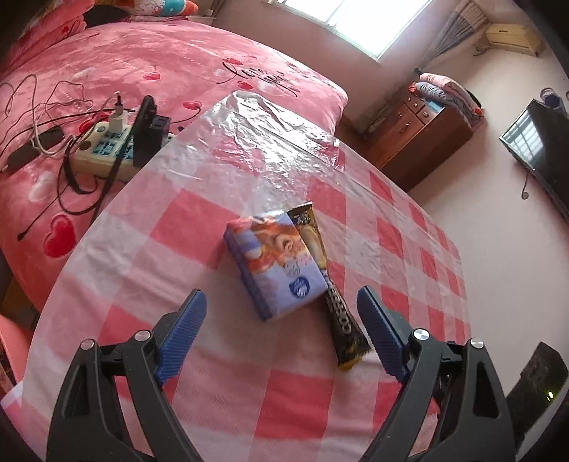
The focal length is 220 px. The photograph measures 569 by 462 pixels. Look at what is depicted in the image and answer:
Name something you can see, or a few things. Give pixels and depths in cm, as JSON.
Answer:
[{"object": "checked tabletop", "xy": [295, 402], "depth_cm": 12.1}, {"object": "tissue pack", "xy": [275, 261], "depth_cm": 14.5}]

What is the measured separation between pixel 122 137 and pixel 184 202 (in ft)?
0.710

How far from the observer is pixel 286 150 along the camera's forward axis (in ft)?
0.886

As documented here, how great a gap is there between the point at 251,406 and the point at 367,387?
0.360ft

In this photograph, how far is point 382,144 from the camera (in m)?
1.633

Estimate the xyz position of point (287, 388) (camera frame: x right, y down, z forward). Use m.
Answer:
(0.005, 0.110, 0.125)

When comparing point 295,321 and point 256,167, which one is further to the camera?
point 256,167

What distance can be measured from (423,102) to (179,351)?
77.52 inches

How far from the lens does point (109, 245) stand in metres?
0.117

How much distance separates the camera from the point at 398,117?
5.167ft

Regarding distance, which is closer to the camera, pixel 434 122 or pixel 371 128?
pixel 434 122

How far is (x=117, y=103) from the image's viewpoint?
0.208 metres

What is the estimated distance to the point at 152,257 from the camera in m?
0.131

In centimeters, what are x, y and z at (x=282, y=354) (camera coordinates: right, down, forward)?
(0.1, 8.7, 13.8)

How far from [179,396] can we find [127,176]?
0.263m

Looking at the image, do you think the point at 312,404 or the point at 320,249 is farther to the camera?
the point at 320,249

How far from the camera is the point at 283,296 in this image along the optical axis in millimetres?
136

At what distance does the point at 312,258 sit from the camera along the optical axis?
160 millimetres
